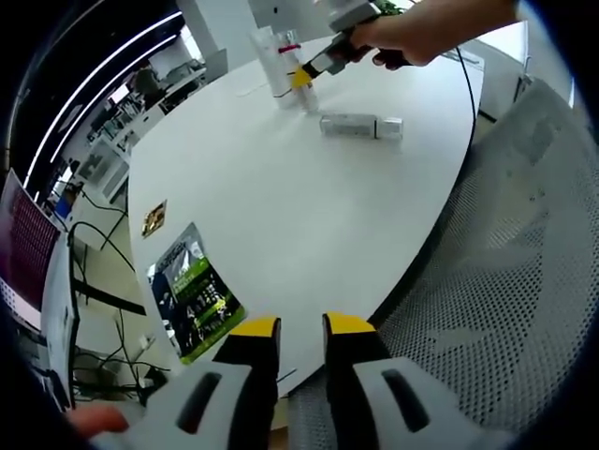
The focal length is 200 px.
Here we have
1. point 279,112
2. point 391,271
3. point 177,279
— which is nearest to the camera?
point 391,271

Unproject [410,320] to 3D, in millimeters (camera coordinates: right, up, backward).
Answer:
(95, -84, -141)

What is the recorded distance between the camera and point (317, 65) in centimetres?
19.9

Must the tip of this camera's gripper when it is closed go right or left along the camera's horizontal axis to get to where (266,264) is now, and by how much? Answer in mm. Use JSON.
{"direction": "left", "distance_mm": 35}

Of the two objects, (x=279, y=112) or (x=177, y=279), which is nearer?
(x=177, y=279)

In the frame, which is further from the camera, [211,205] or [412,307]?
[211,205]

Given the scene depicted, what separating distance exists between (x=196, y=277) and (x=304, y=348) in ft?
0.493

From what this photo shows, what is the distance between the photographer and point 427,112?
0.271m

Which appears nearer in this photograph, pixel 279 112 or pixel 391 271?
pixel 391 271

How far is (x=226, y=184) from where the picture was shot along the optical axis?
278 mm

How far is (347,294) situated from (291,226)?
0.094 meters

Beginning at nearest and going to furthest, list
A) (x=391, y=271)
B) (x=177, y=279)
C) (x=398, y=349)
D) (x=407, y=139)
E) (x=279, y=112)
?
(x=398, y=349), (x=391, y=271), (x=177, y=279), (x=407, y=139), (x=279, y=112)

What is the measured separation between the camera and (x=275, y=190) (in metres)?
0.246

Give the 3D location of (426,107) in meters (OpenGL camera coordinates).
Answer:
(0.242, 0.231, -0.280)

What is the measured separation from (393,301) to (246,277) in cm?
14.8

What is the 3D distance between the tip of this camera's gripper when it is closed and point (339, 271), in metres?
0.066

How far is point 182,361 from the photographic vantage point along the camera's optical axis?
0.519 ft

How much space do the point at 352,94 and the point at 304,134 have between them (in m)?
0.173

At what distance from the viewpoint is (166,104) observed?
5.748ft

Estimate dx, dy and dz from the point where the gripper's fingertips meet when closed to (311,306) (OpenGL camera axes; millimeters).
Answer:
(10, -23, -45)

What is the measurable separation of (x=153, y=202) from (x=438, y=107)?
61.7 centimetres

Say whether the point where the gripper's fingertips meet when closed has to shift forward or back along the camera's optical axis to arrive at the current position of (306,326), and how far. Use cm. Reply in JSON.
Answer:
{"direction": "forward", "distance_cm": 3.6}

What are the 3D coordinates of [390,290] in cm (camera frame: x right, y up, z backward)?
(7.9, -5.8, -15.9)

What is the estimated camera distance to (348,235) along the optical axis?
0.637 ft

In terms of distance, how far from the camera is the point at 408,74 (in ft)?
1.233

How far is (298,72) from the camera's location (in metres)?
0.228

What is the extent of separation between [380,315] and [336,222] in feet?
0.339
